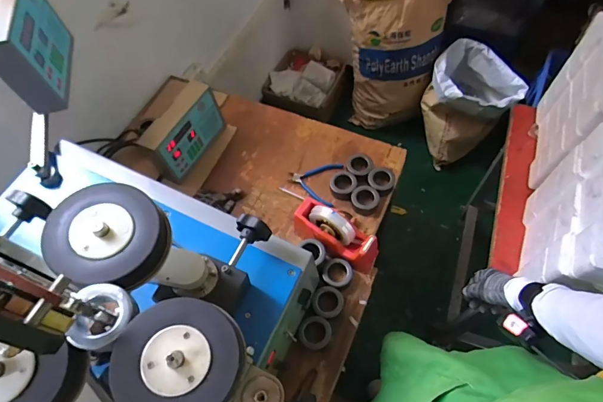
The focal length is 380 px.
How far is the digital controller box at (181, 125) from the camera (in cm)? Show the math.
Edges: (215, 96), (155, 163)
Actual size across the view ≈ 23.4 cm
Size in pixels = sqrt((215 - 155)^2 + (163 - 96)^2) = 90 px
Depth = focal length * actual size / size in pixels = 380 * 23.4 / 90 = 98.8 cm
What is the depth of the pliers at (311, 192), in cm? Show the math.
Edges: (290, 180), (343, 166)
Actual size across the view ≈ 14.3 cm
Size in pixels = sqrt((343 - 290)^2 + (180 - 166)^2) = 55 px
Depth = focal length * actual size / size in pixels = 380 * 14.3 / 55 = 98.8 cm
